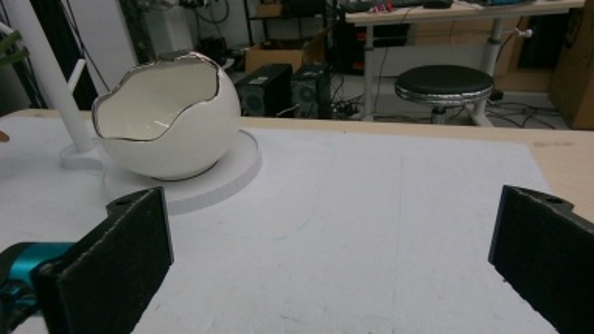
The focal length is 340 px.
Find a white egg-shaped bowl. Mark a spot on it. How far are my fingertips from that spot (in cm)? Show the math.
Where the fingertips would meet: at (319, 212), depth: about 11.2 cm
White egg-shaped bowl: at (148, 112), depth: about 35.3 cm
Forward = object depth - fingertip depth = 35.3 - 11.2 = 24.1 cm
Right of the fingertips: about -16.0 cm
Down from the fingertips: about -8.7 cm
Distance = sqrt(forward^2 + right^2 + down^2) = sqrt(24.1^2 + (-16.0)^2 + (-8.7)^2) = 30.2 cm
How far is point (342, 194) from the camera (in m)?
0.306
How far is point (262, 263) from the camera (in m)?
0.245
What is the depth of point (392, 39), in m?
2.223
